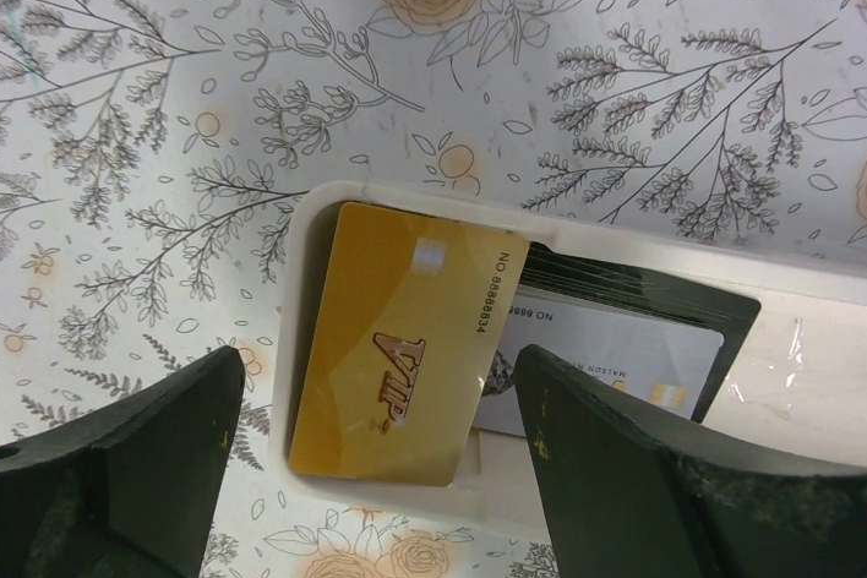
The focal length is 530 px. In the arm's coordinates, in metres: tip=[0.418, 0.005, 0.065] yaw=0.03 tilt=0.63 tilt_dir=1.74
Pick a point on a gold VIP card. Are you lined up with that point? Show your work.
Gold VIP card: at (424, 271)
Going straight down, the gripper lands at: (379, 354)
Offset right in the picture ≈ 0.013 m
Offset up in the picture ≈ 0.025 m
Picture right, in the arm's axes = (cos(yaw), sin(yaw)) = (cos(0.03), sin(0.03)) = (1.000, 0.030)
Picture up, in the arm's axes = (-sin(yaw), cos(yaw)) = (-0.030, 1.000)
Move = offset right × picture right + offset up × picture up = 0.013 × (1.000, 0.030) + 0.025 × (-0.030, 1.000) = (0.012, 0.025) m
Goal = tip + move = (0.418, 0.005) + (0.012, 0.025) = (0.430, 0.030) m
Length of the move = √(0.012² + 0.025²) = 0.028 m
Lined up (within 0.02 m)? 0.028 ≥ 0.02, so no
